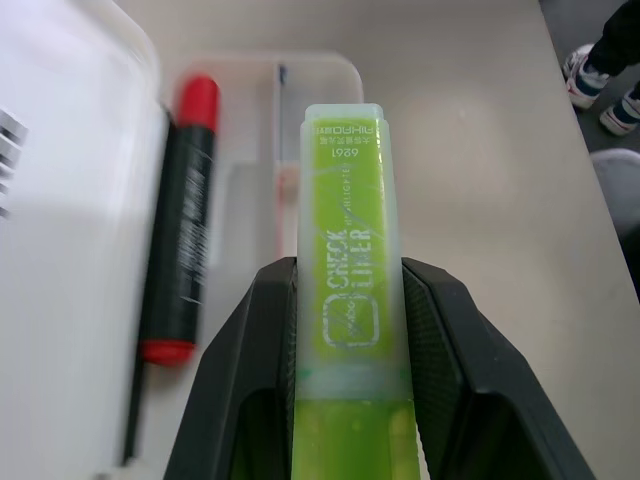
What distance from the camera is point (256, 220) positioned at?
18.1 centimetres

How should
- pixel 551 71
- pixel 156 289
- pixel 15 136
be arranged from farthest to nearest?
pixel 551 71 → pixel 156 289 → pixel 15 136

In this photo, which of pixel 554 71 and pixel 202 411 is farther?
pixel 554 71

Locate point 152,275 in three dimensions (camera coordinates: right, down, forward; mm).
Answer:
(-68, 14, 161)

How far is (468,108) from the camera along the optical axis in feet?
0.705

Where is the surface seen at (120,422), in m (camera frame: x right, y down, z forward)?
(-0.073, 0.067, 0.144)

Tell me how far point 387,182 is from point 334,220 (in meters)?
0.018

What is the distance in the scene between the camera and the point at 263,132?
0.199 metres

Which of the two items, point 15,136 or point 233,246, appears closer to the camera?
point 15,136

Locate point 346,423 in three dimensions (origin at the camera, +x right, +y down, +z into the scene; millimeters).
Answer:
(5, 36, 77)

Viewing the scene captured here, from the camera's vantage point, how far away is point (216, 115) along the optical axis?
19.9cm

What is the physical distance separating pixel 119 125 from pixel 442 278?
150 mm

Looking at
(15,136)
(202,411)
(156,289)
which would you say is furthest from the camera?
(156,289)

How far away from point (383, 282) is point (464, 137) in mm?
149

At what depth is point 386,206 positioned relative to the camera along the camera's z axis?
97 mm

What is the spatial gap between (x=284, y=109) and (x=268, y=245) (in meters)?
0.075

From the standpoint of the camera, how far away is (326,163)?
4.03 inches

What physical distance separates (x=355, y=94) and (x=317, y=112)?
0.348 feet

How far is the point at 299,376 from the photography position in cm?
7.9

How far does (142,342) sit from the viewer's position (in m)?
0.151

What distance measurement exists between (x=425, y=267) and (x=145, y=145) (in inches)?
5.68

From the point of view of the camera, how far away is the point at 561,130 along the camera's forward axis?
0.701 ft
